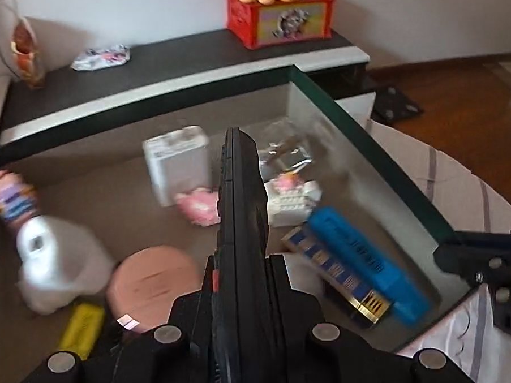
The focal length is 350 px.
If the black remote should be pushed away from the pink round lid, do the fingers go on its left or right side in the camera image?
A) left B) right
A)

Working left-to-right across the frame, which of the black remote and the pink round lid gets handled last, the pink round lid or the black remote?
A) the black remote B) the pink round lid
A)

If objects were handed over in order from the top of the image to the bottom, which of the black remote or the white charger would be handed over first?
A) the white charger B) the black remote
A)

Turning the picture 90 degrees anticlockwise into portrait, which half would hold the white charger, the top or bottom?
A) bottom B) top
A)

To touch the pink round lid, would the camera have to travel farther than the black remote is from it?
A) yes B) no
A)

